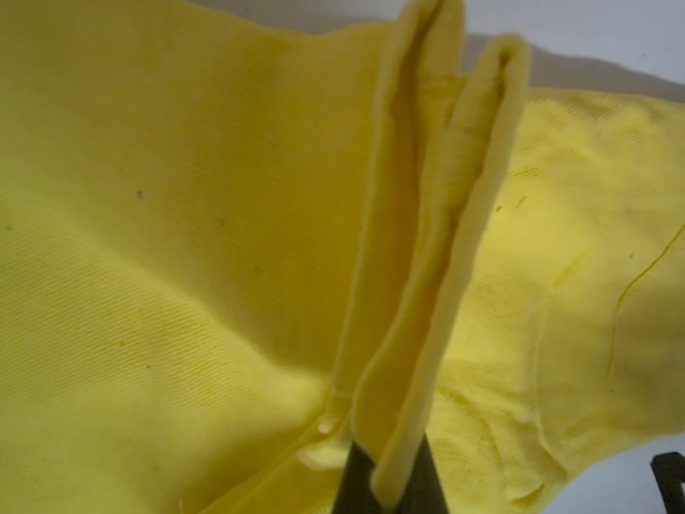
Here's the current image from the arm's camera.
Pixel 606,306 or pixel 601,204: which one is farther away from the camera? Answer in JSON. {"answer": "pixel 606,306"}
Tell me which of pixel 104,101 and pixel 151,504 sits nearer to the lens. Answer in JSON. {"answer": "pixel 104,101"}
What's the distance to pixel 194,175 from the camera position, in cm? Answer in JSON. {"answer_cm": 12.2}
